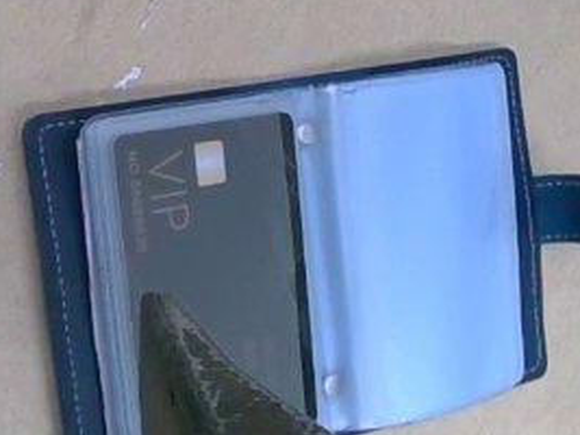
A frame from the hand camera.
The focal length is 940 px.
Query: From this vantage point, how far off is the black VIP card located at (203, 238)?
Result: around 236 mm
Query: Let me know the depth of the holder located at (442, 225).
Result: around 280 mm
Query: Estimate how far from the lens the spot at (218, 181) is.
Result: around 238 mm
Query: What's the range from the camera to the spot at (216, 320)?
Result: around 240 mm
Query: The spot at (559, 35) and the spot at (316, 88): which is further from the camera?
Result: the spot at (559, 35)
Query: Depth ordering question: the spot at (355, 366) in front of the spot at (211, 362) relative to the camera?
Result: nope
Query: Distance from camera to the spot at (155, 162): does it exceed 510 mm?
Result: nope
